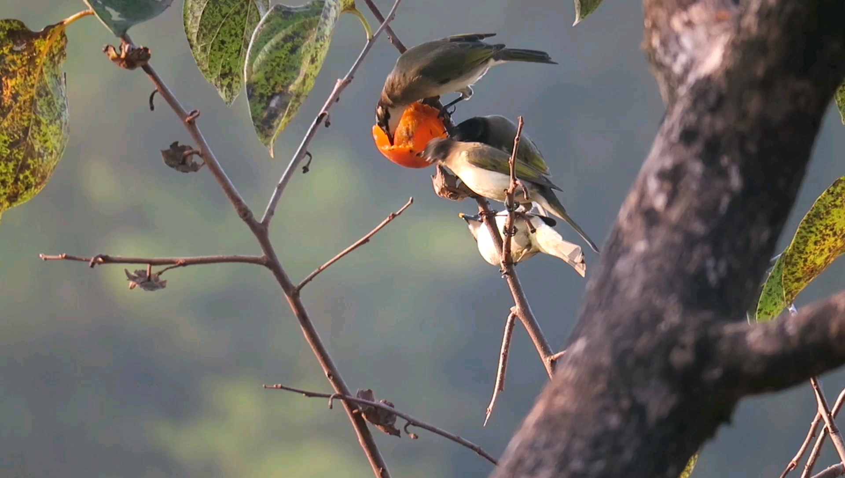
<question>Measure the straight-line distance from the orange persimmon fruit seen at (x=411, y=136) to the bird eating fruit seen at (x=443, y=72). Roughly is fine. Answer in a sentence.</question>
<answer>It's about 1 ft.</answer>
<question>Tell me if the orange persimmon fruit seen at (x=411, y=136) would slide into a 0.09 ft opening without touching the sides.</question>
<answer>no</answer>
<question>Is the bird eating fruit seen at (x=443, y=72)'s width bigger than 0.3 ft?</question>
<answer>no</answer>
